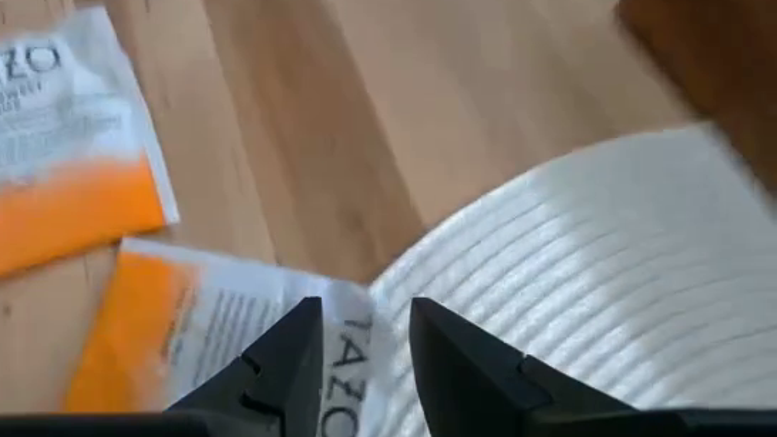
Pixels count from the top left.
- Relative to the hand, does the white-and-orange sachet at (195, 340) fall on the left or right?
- left
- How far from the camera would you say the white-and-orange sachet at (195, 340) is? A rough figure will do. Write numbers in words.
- twelve centimetres
